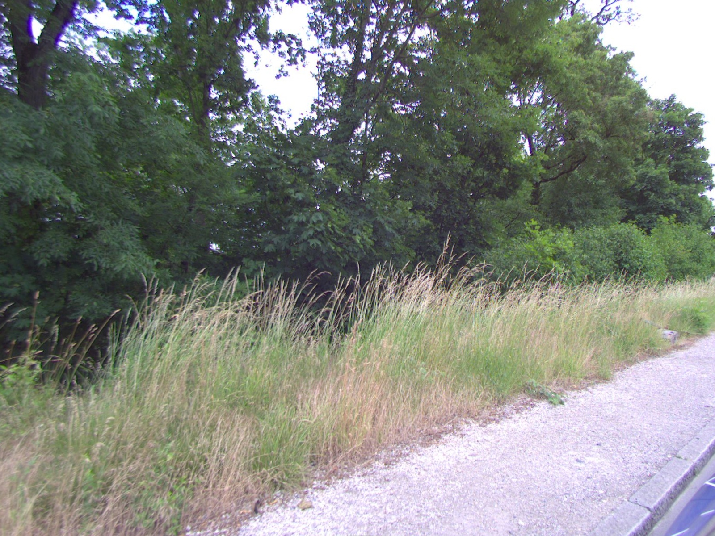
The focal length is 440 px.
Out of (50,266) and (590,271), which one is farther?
(590,271)

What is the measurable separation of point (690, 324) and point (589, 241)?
123 inches

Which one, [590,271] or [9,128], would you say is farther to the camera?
[590,271]

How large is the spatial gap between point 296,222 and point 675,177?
25029 mm

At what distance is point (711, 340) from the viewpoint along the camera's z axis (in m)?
8.87

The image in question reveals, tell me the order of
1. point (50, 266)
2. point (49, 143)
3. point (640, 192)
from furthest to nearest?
point (640, 192) → point (50, 266) → point (49, 143)

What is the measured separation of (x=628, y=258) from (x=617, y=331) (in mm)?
6449

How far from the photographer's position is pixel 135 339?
8.21 m

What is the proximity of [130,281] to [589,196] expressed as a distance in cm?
1695

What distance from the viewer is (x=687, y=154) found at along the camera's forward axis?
2310cm

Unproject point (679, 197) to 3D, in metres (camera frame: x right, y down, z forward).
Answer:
(16.36, -3.44, 22.31)

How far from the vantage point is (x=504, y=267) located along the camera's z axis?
30.6ft

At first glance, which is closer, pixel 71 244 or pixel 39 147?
pixel 39 147

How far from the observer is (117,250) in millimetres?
6308

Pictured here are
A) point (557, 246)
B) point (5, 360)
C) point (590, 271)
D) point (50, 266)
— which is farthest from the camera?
point (590, 271)

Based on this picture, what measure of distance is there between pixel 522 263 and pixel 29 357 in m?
9.22

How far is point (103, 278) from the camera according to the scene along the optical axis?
6.83 m

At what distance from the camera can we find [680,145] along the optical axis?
997 inches

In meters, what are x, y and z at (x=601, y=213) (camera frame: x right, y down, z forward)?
(10.21, -2.21, 18.38)

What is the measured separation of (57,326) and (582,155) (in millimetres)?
17965

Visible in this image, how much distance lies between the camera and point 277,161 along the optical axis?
9490 millimetres

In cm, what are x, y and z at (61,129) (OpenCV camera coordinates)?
(-358, -162, 540)

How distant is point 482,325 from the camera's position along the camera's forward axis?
20.5 feet
